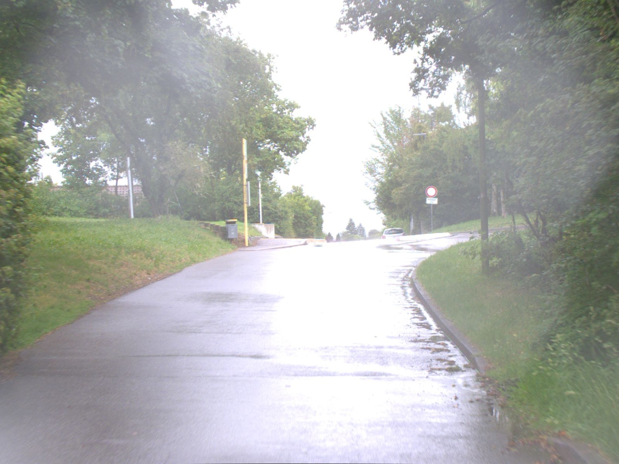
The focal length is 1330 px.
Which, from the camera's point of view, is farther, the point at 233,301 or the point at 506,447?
the point at 233,301

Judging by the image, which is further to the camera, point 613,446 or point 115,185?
point 115,185

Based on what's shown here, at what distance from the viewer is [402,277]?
26.2 meters

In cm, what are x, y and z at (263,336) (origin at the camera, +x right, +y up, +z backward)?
(-52, -119, -1516)

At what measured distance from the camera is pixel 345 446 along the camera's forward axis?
27.3 ft

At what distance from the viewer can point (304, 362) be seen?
41.5 ft

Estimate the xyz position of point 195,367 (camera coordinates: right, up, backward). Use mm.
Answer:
(-1067, -1265, -12393)

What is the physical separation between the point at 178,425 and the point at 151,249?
20.8m

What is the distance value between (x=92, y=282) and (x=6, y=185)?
10.3 meters

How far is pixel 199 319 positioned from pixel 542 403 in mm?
8213

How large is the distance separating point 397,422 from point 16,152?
486cm

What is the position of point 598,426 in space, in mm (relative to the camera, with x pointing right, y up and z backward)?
(1762, -1179, -8106)

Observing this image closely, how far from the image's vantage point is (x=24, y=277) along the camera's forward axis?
12.0m

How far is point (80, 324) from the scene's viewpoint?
16221 mm

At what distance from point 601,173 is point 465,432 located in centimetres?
206

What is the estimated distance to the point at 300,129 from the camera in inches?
2426

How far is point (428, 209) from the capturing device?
76.4 metres

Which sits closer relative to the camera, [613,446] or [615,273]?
[613,446]

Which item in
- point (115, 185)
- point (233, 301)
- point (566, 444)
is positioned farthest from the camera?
point (115, 185)

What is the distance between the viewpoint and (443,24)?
64.3 ft

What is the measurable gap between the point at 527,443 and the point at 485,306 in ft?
28.2

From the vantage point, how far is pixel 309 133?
203 feet

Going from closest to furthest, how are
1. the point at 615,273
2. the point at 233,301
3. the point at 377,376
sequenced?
1. the point at 615,273
2. the point at 377,376
3. the point at 233,301
